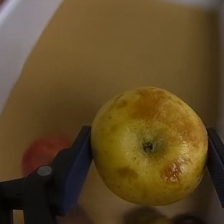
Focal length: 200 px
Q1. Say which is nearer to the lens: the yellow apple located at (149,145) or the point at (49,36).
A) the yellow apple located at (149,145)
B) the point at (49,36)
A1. A) the yellow apple located at (149,145)

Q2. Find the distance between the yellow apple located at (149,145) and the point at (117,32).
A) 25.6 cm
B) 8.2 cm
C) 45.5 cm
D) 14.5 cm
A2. A) 25.6 cm

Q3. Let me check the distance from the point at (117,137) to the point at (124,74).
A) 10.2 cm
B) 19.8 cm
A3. B) 19.8 cm

